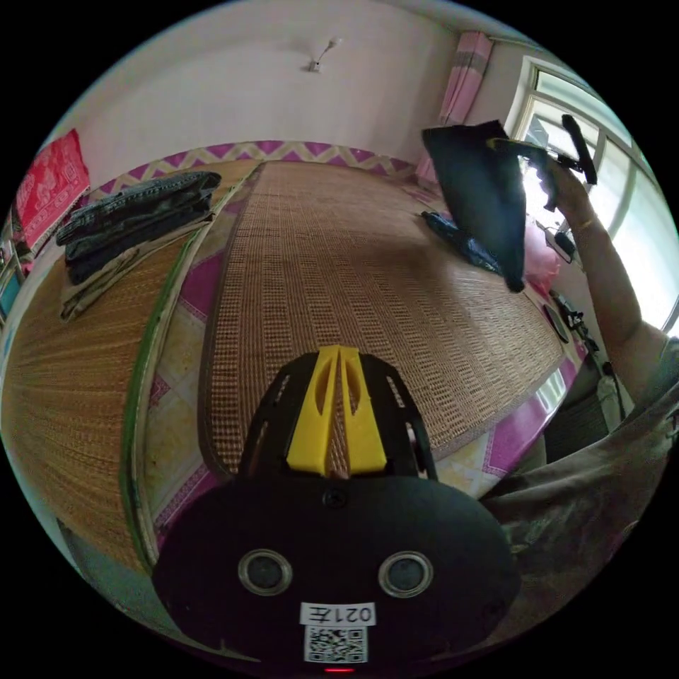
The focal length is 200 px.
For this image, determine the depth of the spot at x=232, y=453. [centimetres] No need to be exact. 16cm.
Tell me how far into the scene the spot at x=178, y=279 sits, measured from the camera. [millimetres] 257mm.
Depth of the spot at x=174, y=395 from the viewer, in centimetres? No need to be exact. 18cm.
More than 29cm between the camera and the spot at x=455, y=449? No.
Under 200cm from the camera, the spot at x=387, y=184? Yes.
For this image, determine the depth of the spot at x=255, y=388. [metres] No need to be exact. 0.20m.
